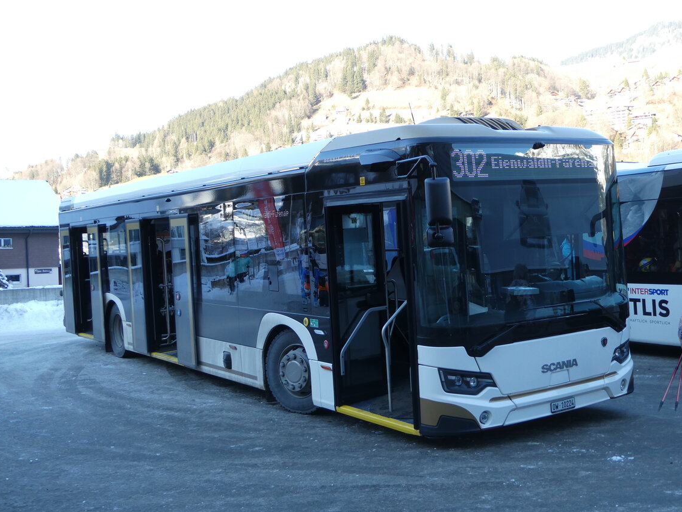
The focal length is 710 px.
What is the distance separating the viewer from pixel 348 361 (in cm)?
705

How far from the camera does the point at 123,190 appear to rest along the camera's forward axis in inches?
465

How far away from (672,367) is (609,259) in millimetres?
3887

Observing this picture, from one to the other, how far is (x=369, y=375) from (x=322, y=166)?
2164 millimetres

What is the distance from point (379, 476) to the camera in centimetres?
569

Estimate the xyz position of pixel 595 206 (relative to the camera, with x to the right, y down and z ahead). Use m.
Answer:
(2.39, -0.47, 6.68)

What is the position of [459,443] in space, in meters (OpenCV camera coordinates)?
(1.08, 1.70, 6.48)

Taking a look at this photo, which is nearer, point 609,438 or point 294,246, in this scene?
point 609,438

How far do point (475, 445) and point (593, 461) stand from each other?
104 centimetres

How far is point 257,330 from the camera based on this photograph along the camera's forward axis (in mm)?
8295

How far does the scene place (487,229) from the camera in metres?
6.02

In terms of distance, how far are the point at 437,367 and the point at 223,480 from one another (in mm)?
1998

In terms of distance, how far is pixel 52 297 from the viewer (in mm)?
24914

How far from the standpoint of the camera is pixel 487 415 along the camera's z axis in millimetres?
5910

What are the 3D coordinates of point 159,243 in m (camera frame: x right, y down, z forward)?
(-2.84, -0.20, 11.08)

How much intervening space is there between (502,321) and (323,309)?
189cm

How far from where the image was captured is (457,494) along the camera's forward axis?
5.16m

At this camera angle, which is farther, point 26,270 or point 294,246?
point 26,270

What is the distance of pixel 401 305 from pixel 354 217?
3.34 ft

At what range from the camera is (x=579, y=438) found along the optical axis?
6376 millimetres

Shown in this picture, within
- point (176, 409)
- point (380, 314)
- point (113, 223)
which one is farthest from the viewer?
point (113, 223)

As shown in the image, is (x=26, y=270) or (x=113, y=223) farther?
(x=26, y=270)

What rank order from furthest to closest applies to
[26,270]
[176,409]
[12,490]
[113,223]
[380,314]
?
[26,270] > [113,223] > [176,409] > [380,314] > [12,490]
